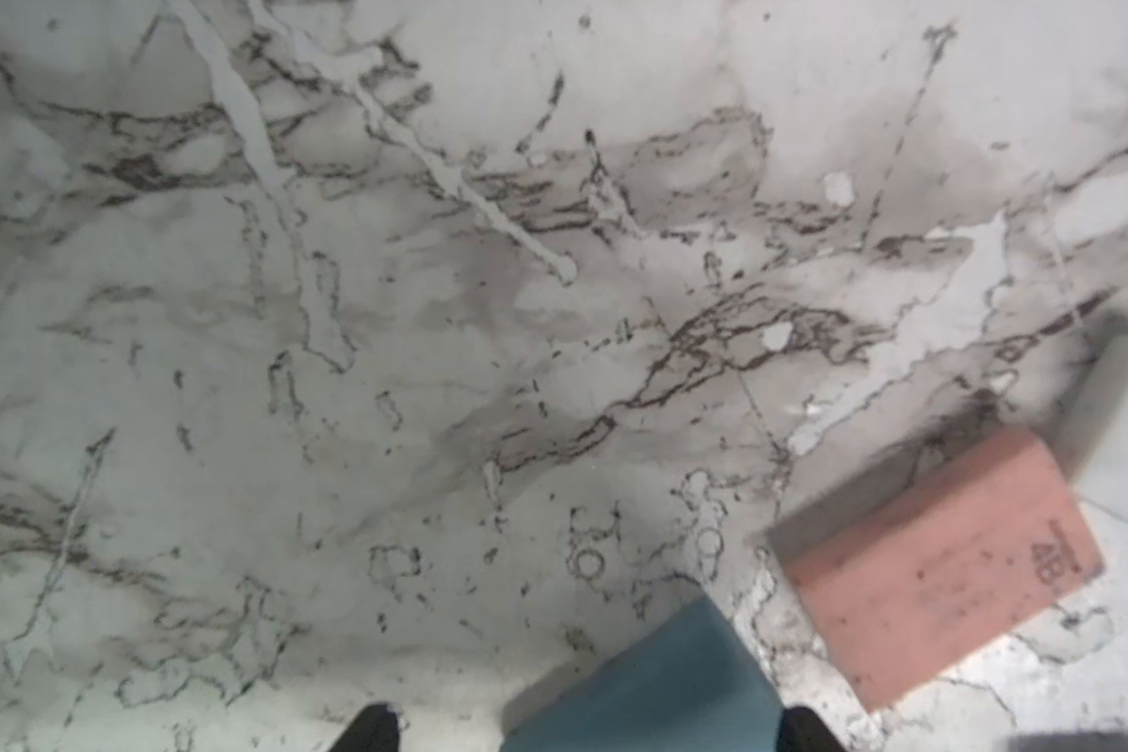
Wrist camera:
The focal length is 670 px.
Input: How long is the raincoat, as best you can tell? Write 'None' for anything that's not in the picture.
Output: None
